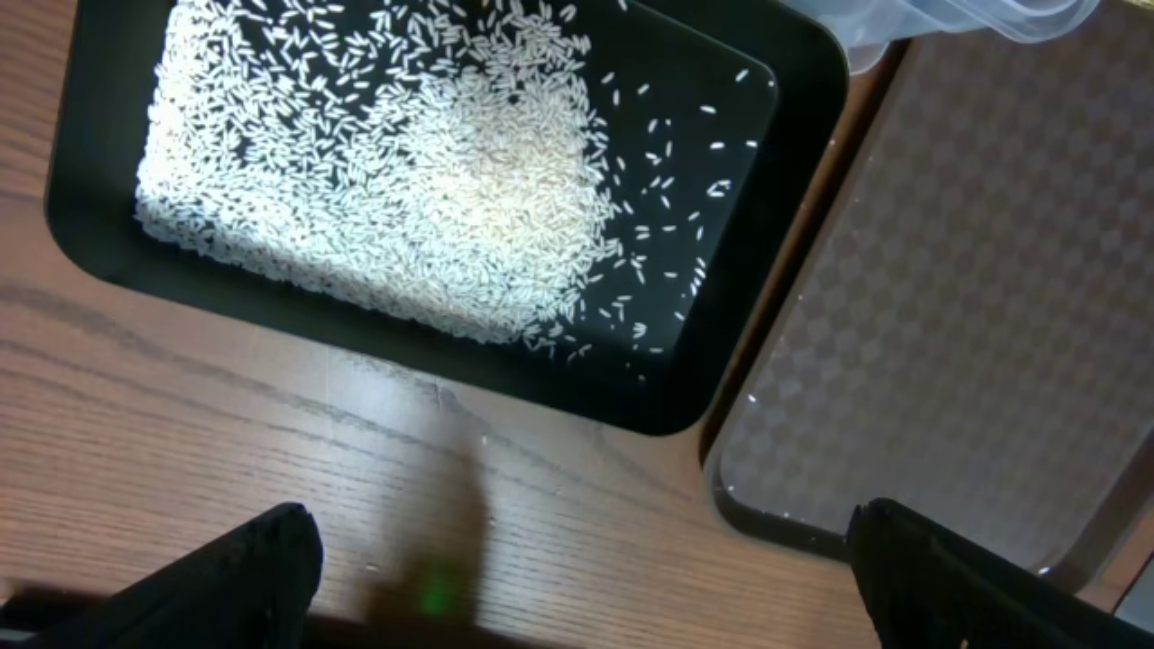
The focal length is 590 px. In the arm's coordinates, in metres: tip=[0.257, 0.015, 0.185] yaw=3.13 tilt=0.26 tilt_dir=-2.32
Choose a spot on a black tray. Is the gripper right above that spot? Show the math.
Black tray: pixel (675, 45)
Where the gripper would land: (507, 291)
Offset right in the image ≈ 0.076 m
Offset up in the image ≈ 0.111 m
Image right, in the arm's axes = (cos(yaw), sin(yaw)) = (cos(3.13), sin(3.13)) = (-1.000, 0.012)
Image up, in the arm's axes = (-sin(yaw), cos(yaw)) = (-0.012, -1.000)
Move = offset right * image right + offset up * image up = 0.076 * (-1.000, 0.012) + 0.111 * (-0.012, -1.000) = (-0.077, -0.110) m
New position = tip + move = (0.257, 0.015) + (-0.077, -0.110) = (0.180, -0.095) m
Distance to move = sqrt((-0.077)^2 + (-0.110)^2) = 0.134 m
Lined up (within 0.02 m)? 0.134 >= 0.02, so no
